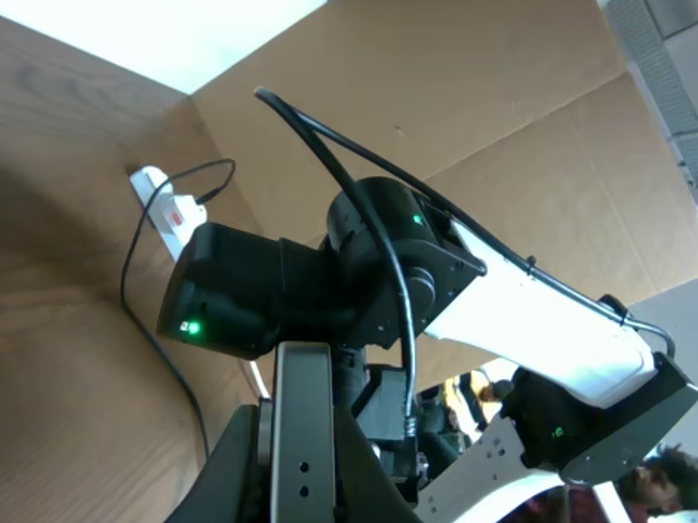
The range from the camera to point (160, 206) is 63.7 cm.
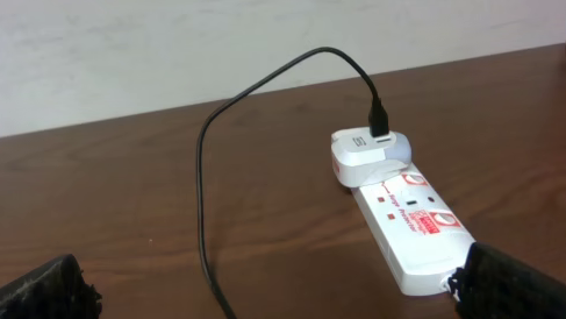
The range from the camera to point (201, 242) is 33.7 cm.
